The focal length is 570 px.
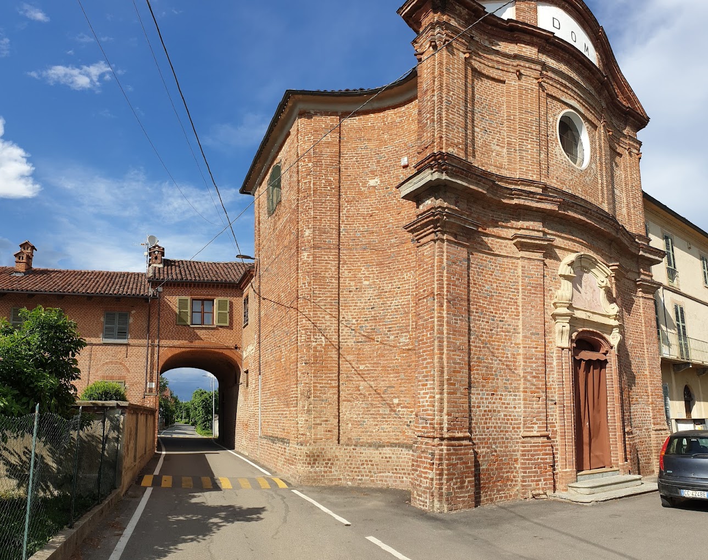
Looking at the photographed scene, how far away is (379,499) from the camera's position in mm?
11328

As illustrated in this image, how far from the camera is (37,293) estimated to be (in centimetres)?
2503

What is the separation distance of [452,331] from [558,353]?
304 centimetres

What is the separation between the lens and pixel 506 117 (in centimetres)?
1299

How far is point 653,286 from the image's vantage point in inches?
654

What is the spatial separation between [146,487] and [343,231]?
7.49 meters

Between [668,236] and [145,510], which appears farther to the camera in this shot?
[668,236]

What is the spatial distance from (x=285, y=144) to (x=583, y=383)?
33.6 ft

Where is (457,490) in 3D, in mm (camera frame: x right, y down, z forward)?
(1837, 3739, 10172)

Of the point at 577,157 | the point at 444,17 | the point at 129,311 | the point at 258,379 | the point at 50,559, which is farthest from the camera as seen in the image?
the point at 129,311

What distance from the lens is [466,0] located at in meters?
12.3

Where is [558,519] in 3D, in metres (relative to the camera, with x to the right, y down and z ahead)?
(3.45, 4.04, 9.63)

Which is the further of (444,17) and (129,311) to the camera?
(129,311)

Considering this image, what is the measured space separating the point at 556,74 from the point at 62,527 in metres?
13.5

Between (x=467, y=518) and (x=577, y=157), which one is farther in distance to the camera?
(x=577, y=157)

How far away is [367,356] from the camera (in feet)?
44.1

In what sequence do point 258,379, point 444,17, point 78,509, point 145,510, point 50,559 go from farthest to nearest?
point 258,379 > point 444,17 > point 145,510 > point 78,509 > point 50,559

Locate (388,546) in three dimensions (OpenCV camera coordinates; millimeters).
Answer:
(486, 3739, 8031)

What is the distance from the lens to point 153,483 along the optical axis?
13.5 metres

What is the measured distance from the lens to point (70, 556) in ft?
23.2

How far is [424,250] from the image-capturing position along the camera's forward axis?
37.2 ft

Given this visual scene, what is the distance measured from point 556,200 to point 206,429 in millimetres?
52743

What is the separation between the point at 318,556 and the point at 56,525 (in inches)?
135
